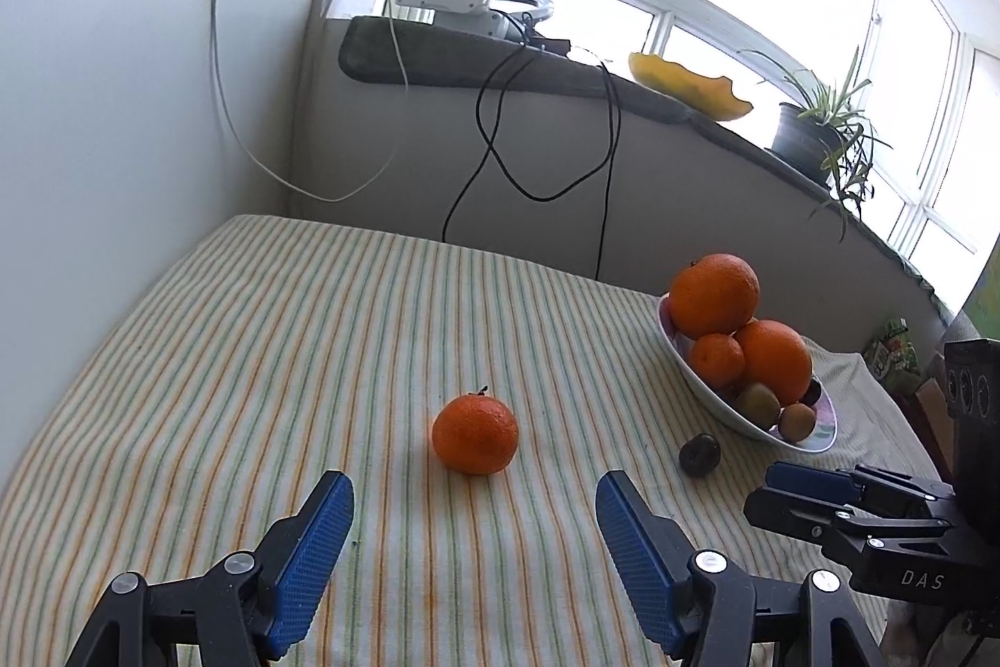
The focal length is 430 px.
**Question:** Which direction, left or right, should a viewer glance to move from the plum over to the loose mandarin seen at (475, 435) in this picture?
**Answer:** Left

**Question:** If this shot were printed on clear film and looked at from the back, would the plum appear on the right or left of the loose mandarin seen at (475, 435)?
**Answer:** Left

**Question:** If this image were split down the middle into two tiles, which tile would lack the part of the striped cloth seen at (276, 356), right or left?
**Answer:** Right

**Question:** Which border of the image, right or left, is farther from the striped cloth seen at (276, 356)?
**Answer:** Right

